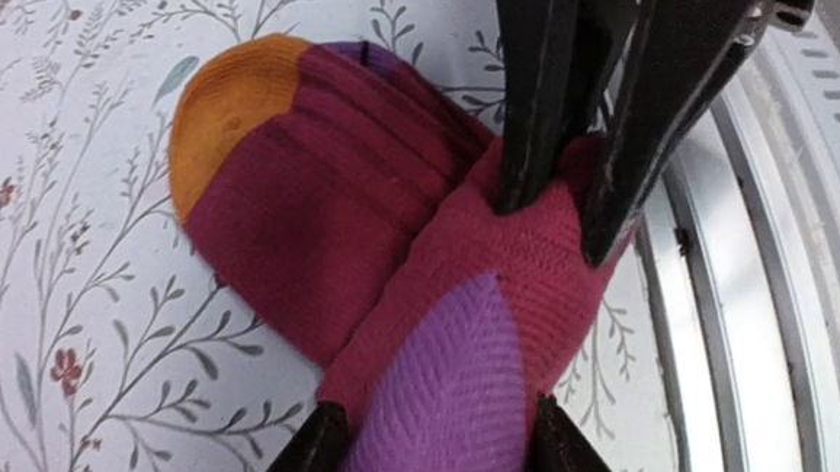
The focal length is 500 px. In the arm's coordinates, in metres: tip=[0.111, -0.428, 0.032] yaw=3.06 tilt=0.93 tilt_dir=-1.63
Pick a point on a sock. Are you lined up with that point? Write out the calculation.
Sock: pixel (311, 169)
Spot straight below the gripper: (439, 427)
Error right in the image ~ -0.034 m
Error up in the image ~ 0.063 m
Image right, in the arm's axes = (cos(yaw), sin(yaw)) = (cos(3.06), sin(3.06)) = (-0.997, 0.082)
Image up, in the arm's axes = (-sin(yaw), cos(yaw)) = (-0.082, -0.997)
Move = error right * image right + error up * image up = -0.034 * (-0.997, 0.082) + 0.063 * (-0.082, -0.997) = (0.029, -0.066) m
Goal = tip + move = (0.111, -0.428) + (0.029, -0.066) = (0.140, -0.494) m
Length of the move = sqrt(0.029**2 + (-0.066)**2) = 0.072 m
Lined up (within 0.02 m)? 0.072 >= 0.02, so no
